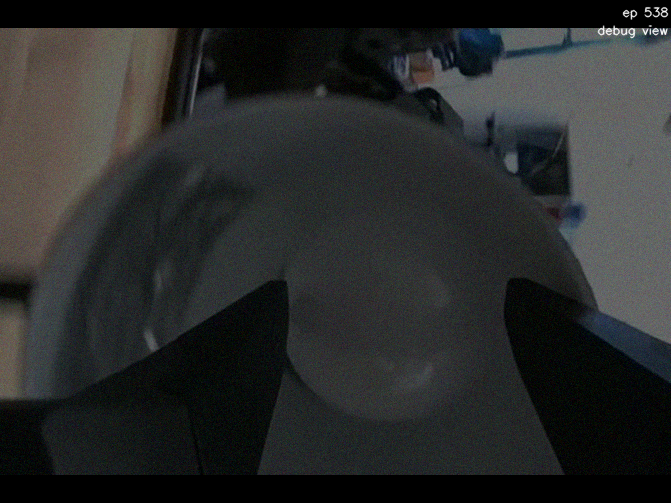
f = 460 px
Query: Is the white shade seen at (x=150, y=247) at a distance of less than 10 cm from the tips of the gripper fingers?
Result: Yes.
